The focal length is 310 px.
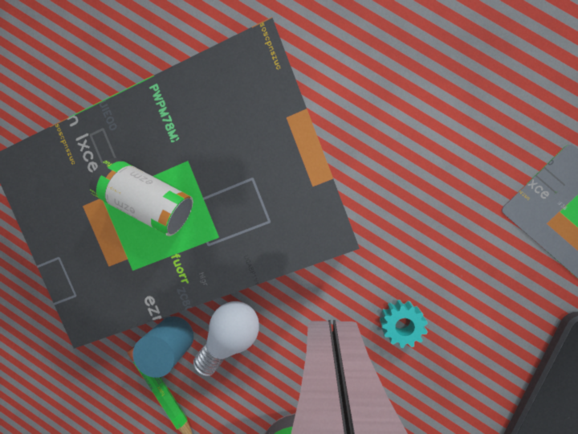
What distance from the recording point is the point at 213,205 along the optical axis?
0.623 ft

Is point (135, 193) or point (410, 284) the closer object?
point (135, 193)

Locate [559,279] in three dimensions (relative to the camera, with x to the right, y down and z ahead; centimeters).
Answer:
(16.8, 3.9, 19.2)

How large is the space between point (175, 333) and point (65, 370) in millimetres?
115

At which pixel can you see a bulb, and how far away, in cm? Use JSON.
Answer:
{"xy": [227, 336], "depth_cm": 18.8}

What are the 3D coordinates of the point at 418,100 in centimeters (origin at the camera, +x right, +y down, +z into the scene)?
(8.0, -7.2, 19.0)

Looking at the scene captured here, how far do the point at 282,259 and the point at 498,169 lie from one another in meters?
0.143

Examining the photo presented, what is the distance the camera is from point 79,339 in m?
0.212

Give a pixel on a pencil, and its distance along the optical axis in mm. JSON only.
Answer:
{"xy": [166, 400], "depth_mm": 226}

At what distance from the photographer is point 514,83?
0.599ft

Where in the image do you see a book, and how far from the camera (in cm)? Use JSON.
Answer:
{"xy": [201, 147], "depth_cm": 18.7}

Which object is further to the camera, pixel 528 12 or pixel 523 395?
pixel 523 395

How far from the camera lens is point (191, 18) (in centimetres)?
20.2

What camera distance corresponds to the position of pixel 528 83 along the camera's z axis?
18.2cm

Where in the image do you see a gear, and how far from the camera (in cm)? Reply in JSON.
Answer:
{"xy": [408, 331], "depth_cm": 20.1}

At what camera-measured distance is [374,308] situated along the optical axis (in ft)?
0.682

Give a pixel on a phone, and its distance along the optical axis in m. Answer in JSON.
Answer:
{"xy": [552, 387], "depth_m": 0.191}

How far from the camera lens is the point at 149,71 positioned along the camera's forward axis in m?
0.209

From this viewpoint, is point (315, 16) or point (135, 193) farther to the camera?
point (315, 16)

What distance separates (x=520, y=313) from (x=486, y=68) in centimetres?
15.3

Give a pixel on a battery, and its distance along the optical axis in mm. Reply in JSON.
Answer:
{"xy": [140, 195], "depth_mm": 168}

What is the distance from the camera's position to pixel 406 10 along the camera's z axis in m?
0.186

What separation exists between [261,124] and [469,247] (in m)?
0.151
